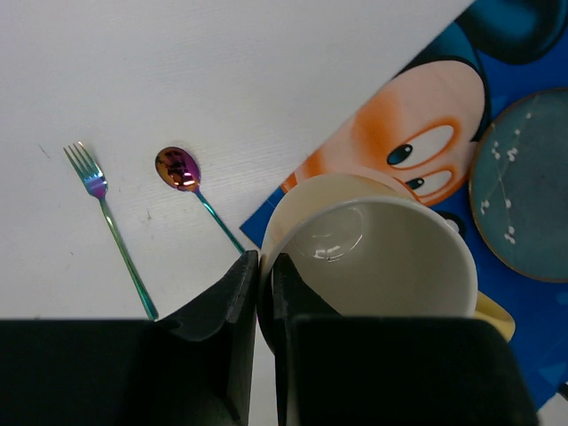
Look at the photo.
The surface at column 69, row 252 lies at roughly 0.384 m from the camera.
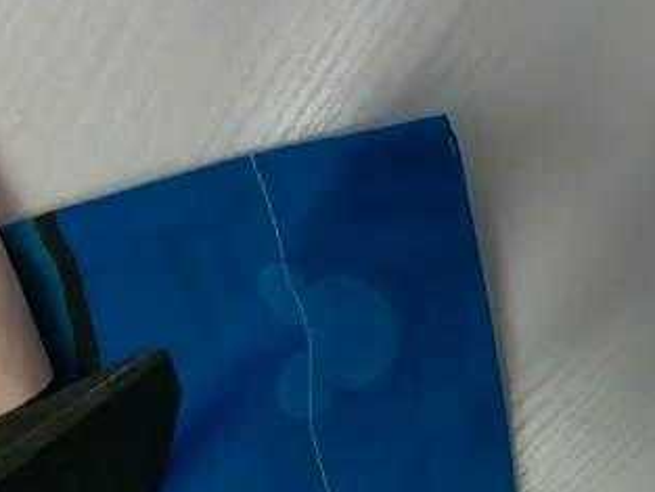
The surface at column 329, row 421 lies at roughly 0.188 m from the camera.
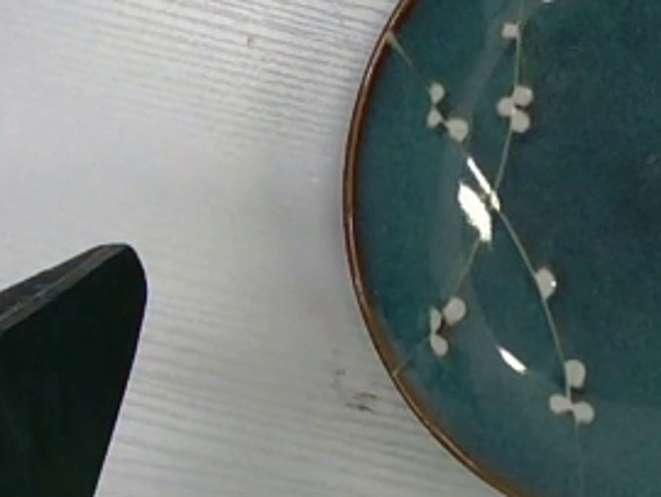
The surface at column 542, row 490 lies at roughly 0.297 m from the camera.
